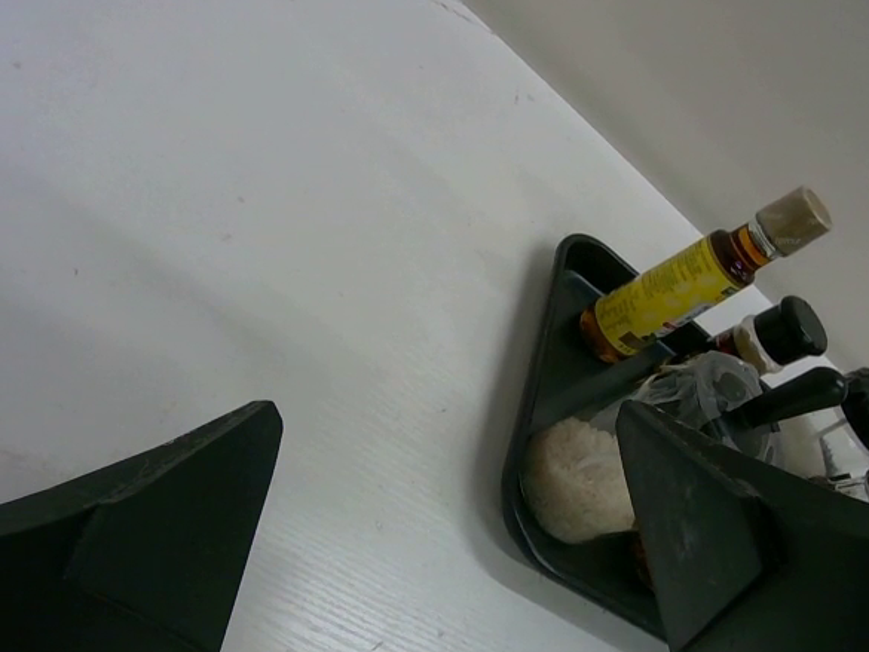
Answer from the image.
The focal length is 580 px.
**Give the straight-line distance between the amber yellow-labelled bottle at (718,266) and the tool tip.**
Approximately 0.228 meters

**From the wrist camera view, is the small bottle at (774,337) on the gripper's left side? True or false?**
False

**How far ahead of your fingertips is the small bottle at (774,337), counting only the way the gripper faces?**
Approximately 0.145 meters

